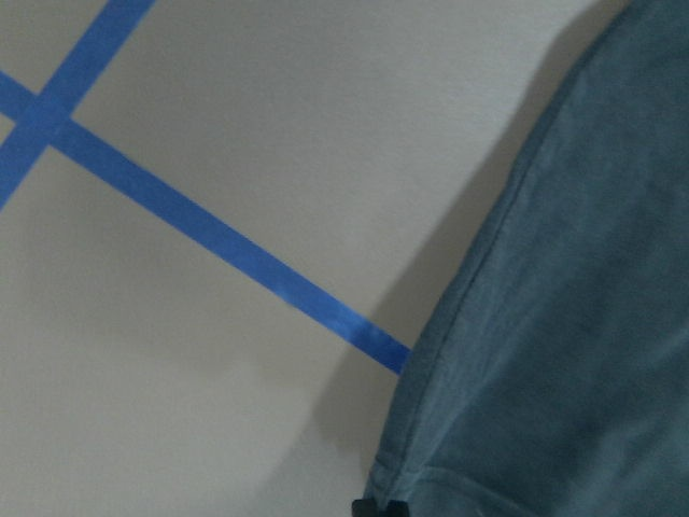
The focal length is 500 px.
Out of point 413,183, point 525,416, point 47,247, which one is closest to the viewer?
point 47,247

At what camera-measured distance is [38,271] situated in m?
0.157

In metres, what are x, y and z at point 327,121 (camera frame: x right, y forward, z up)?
(-0.006, 0.170, 0.048)

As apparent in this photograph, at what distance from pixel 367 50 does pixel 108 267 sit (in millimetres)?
112

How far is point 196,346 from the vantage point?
170mm

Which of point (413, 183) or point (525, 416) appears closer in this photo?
point (413, 183)

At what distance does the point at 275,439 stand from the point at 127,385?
0.054 metres

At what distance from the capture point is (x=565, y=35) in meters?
0.183

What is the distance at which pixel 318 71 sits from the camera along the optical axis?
167 mm

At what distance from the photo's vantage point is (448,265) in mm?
185

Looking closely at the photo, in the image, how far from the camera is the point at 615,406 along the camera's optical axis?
206mm

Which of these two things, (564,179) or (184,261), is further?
(564,179)

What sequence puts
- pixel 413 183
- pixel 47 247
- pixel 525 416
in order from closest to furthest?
pixel 47 247 < pixel 413 183 < pixel 525 416

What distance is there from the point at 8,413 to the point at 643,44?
258 mm

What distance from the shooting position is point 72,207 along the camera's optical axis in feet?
0.515

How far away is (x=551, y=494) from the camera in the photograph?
202mm

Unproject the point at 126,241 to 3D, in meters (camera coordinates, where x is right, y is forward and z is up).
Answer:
(-0.071, 0.162, 0.006)

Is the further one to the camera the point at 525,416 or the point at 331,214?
the point at 525,416

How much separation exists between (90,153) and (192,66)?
42 mm

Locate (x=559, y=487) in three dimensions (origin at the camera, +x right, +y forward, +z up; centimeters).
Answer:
(8.7, 20.2, -9.2)

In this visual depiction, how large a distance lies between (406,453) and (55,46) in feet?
0.558

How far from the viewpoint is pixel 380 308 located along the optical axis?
18.2 cm

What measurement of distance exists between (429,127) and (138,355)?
4.99 inches
